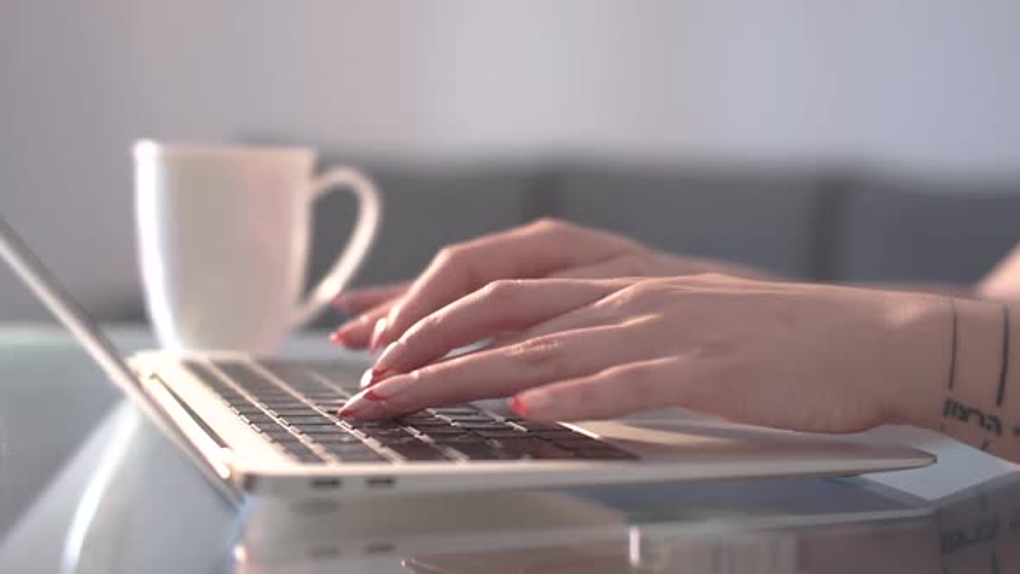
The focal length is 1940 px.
Is it more than 1500 millimetres from the camera to the laptop key near (604, 453)? True or false?
=> False
What is the depth value of the white ceramic mug near (237, 241)? Roughly is fine.
=> 918 millimetres
What's the 3D distance the laptop keyboard near (396, 440) to the white ceramic mug near (237, 241)? Roughly is fine.
=> 304 millimetres
290 millimetres: is the laptop keyboard near (396, 440) farther than that from the camera? True or false?
=> True
Which object, the spot at (173, 282) or the spot at (500, 386), has more distance to the camera?
=> The spot at (173, 282)
How far off is the spot at (173, 282) from the laptop key near (604, 453)? Roughly is fine.
=> 355 millimetres
How much distance separates the camera from the spot at (953, 443)? Roughly is fine.
=> 701 millimetres
For the log: distance between the spot at (707, 313) and the spot at (953, 443)? Roughly is fine.
=> 106 millimetres
